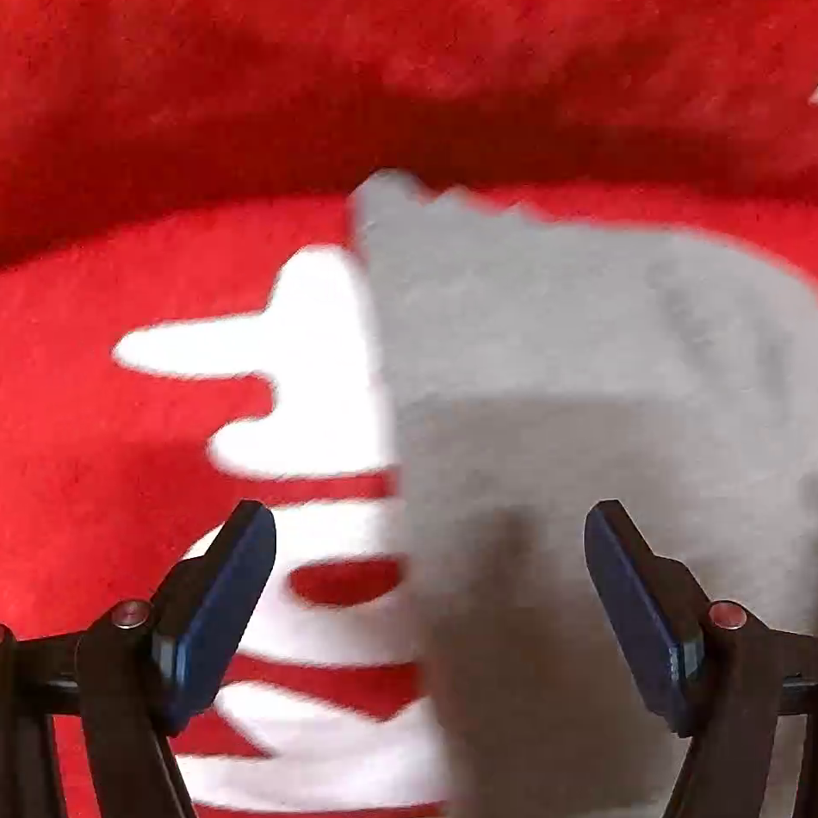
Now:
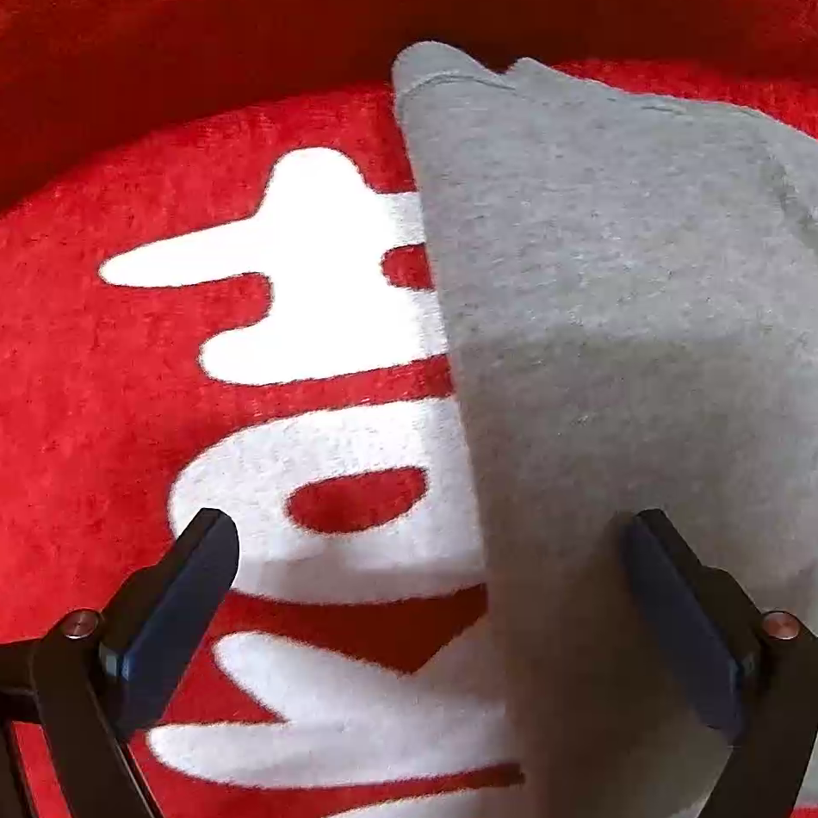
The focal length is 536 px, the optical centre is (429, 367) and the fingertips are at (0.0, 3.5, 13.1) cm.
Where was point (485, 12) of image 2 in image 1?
[495, 149]
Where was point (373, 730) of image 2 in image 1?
[348, 767]
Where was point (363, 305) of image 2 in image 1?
[356, 412]
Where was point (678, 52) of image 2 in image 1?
[665, 181]
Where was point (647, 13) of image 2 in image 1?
[641, 151]
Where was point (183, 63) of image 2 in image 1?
[206, 162]
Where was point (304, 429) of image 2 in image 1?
[304, 516]
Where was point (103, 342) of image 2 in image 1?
[118, 414]
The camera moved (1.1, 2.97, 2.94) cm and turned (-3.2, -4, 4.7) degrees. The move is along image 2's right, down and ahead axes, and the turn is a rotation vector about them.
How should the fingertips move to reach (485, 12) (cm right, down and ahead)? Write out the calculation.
Same point in image 1: (495, 149)
Lens distortion: too large to triangulate
Estimated depth ≈ 17.5 cm
Right of the camera ≈ 2.2 cm
Down from the camera ≈ -13.9 cm
From the fingertips = (right, down, depth) - fingertips = (2.2, -13.9, 17.5) - (0.0, 3.5, 13.1) = (2.2, -17.4, 4.4) cm
Would the fingertips close on that exact spot? no
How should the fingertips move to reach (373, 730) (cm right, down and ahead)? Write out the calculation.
Same point in image 1: (348, 767)
Lens distortion: noticeable, but triangulation still works here
With the camera's turn undone = (348, 767) rotated by (3.2, 4, -4.7) degrees = (419, 724)
Shift in x = 419 - 373 = 46 px
Pixels from centre = 419 - 429 = -10 px
Depth = (focal length · move right - pixels from centre · move ahead) / shift = (536 · 1.1 - (-10) · 2.94) / 46 = (589.6 - (-29.4)) / 46 = 619 / 46 = 13.5 cm
Right of the camera ≈ -1.7 cm
Down from the camera ≈ 11.1 cm
From the fingertips = (right, down, depth) - fingertips = (-1.7, 11.1, 13.5) - (0.0, 3.5, 13.1) = (-1.7, 7.6, 0.4) cm
Would the fingertips close on that exact spot? no
